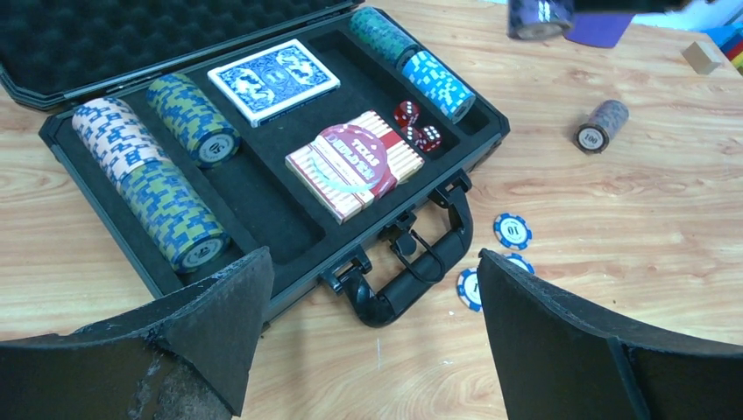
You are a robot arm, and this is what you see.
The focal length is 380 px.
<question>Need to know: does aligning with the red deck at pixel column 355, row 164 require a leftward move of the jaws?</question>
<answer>Yes.</answer>
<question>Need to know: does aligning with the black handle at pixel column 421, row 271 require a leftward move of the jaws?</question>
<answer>No.</answer>
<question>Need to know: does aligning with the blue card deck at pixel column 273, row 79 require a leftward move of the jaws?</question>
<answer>Yes.</answer>
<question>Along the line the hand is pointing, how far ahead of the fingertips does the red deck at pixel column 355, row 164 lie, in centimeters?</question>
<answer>13 cm.</answer>
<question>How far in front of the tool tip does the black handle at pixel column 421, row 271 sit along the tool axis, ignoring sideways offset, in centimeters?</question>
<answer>7 cm.</answer>
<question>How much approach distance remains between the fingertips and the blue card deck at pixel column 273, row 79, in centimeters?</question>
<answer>21 cm.</answer>
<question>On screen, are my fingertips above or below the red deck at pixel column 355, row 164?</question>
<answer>Below.</answer>
